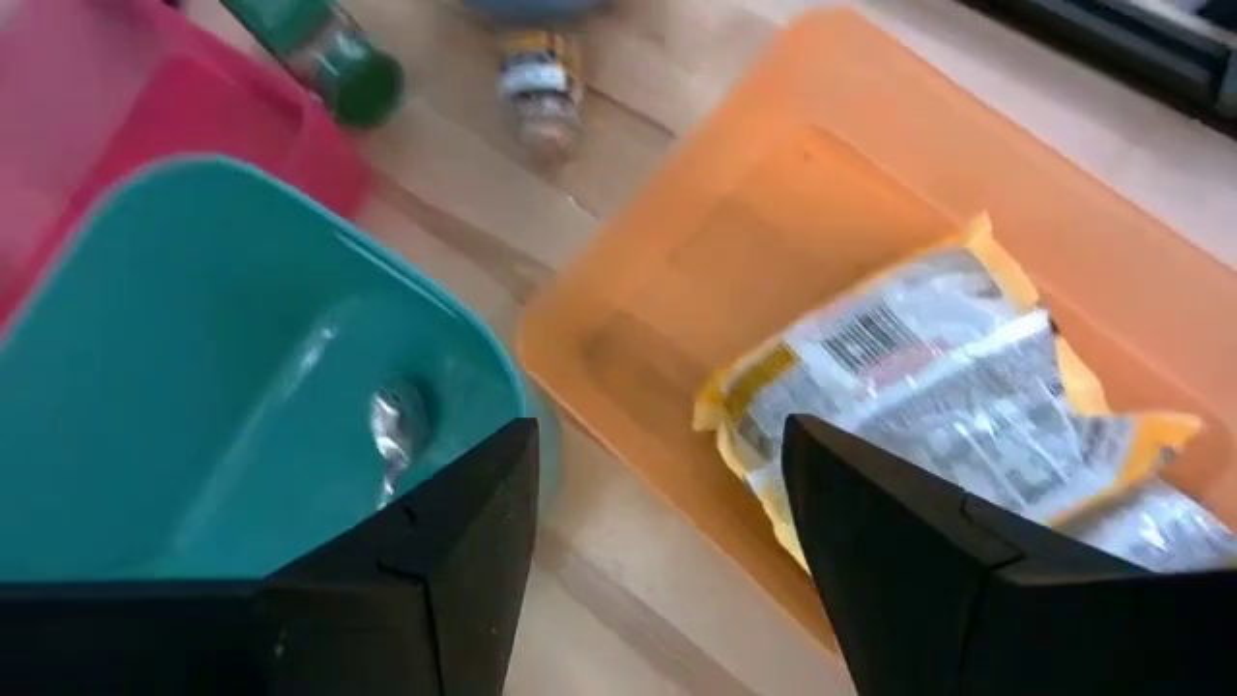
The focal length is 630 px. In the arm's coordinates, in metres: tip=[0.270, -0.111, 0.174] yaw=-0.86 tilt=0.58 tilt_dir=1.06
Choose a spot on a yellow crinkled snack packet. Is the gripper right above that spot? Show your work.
Yellow crinkled snack packet: at (967, 418)
Going straight down, the gripper lands at: (726, 457)
Offset right in the image ≈ 0.083 m
Offset up in the image ≈ 0.013 m
Image right, in the arm's axes = (cos(yaw), sin(yaw)) = (cos(-0.86), sin(-0.86)) = (0.652, -0.758)
Image up, in the arm's axes = (-sin(yaw), cos(yaw)) = (0.758, 0.652)
Move = offset right * image right + offset up * image up = 0.083 * (0.652, -0.758) + 0.013 * (0.758, 0.652) = (0.064, -0.054) m
Target = tip + move = (0.270, -0.111) + (0.064, -0.054) = (0.334, -0.165) m
Length of the move = sqrt(0.064^2 + (-0.054)^2) = 0.084 m
Lined up (within 0.02 m)? 0.084 >= 0.02, so no
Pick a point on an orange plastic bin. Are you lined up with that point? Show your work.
Orange plastic bin: at (812, 252)
Going straight down, the gripper lands at: (726, 457)
Offset right in the image ≈ 0.040 m
Offset up in the image ≈ 0.094 m
Image right, in the arm's axes = (cos(yaw), sin(yaw)) = (cos(-0.86), sin(-0.86)) = (0.652, -0.758)
Image up, in the arm's axes = (-sin(yaw), cos(yaw)) = (0.758, 0.652)
Move = offset right * image right + offset up * image up = 0.040 * (0.652, -0.758) + 0.094 * (0.758, 0.652) = (0.097, 0.031) m
Target = tip + move = (0.270, -0.111) + (0.097, 0.031) = (0.367, -0.080) m
Length of the move = sqrt(0.097^2 + 0.031^2) = 0.102 m
Lined up (within 0.02 m)? 0.102 >= 0.02, so no
